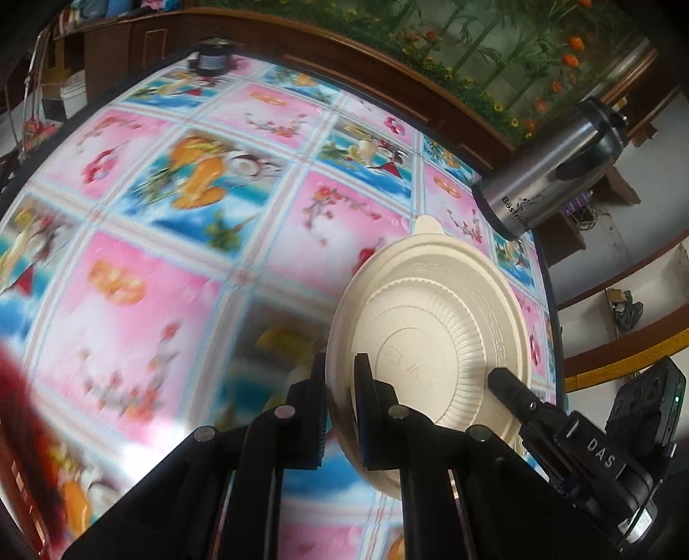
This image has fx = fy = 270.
the spot at (x=381, y=317) further from lens than the spot at (x=303, y=163)
True or false?
false
Which is nearer to the camera, would you say: the spot at (x=333, y=227) or the spot at (x=371, y=337)?
the spot at (x=371, y=337)
Range to the spot at (x=402, y=172)? Roughly is fine.
around 32 centimetres
What distance is the spot at (x=126, y=253) from the camera at? Roughly is fine.
around 15 centimetres
the depth at the spot at (x=353, y=259)? Roughly is fine.
around 23 centimetres
